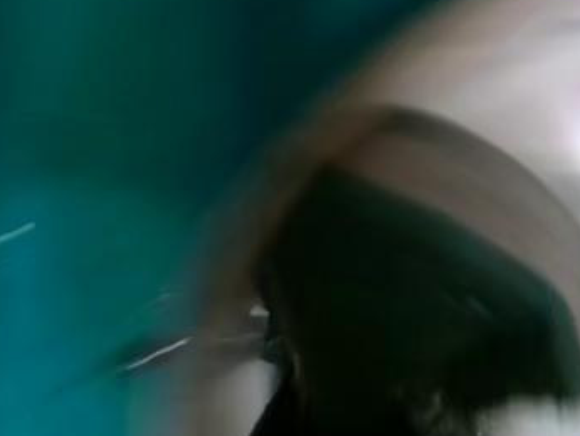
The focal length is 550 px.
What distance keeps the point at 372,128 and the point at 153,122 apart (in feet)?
0.113

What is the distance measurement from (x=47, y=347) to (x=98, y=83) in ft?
0.172

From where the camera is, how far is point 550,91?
82 mm

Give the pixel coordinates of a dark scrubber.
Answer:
(414, 298)

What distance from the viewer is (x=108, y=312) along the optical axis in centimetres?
10.4

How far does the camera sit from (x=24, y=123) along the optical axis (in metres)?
0.087

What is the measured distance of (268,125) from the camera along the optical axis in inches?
3.43

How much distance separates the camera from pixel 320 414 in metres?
0.073

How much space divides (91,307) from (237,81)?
0.164 feet

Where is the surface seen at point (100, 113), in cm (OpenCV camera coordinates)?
(-2.9, -1.6, 8.6)

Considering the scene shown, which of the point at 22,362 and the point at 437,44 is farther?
the point at 22,362

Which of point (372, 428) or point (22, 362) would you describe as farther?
point (22, 362)

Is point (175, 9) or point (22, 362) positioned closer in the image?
point (175, 9)

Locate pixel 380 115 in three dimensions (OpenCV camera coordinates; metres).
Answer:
(0.015, -0.016, 0.086)

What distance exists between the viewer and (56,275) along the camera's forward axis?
3.89 inches

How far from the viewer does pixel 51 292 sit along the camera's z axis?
10.0cm

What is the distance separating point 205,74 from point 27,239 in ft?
0.138

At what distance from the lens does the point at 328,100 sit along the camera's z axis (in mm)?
85
